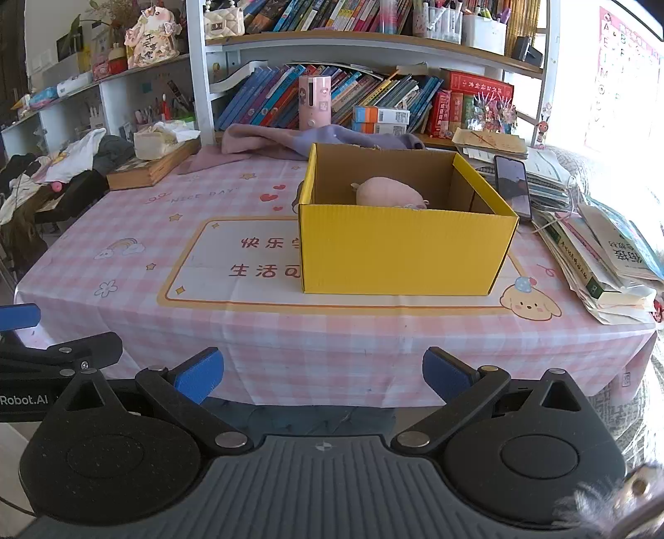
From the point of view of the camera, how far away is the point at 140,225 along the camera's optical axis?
0.502 metres

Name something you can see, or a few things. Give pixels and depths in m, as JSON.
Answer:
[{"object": "phone", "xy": [513, 187], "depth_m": 0.527}, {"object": "yellow cardboard box", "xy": [403, 249], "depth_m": 0.320}]

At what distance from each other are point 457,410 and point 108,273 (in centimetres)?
49.5

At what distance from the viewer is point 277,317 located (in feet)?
1.126

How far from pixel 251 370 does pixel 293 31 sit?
0.772 metres

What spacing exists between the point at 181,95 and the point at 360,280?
3.165ft

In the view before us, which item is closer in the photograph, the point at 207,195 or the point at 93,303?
the point at 93,303

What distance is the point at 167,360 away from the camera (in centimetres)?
39.7

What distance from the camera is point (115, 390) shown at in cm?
6.7

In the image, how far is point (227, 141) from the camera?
683mm

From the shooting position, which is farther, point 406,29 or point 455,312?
point 406,29

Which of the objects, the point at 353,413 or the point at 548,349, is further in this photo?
the point at 353,413

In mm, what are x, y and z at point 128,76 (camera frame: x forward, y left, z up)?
(793, 712, 737)

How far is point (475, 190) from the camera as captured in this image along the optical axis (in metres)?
0.386

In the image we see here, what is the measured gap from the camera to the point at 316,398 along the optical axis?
42.6 cm

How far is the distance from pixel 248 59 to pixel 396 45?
0.500 metres

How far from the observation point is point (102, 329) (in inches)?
14.59

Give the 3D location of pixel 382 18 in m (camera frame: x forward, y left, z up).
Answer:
(0.574, -0.154, 0.658)
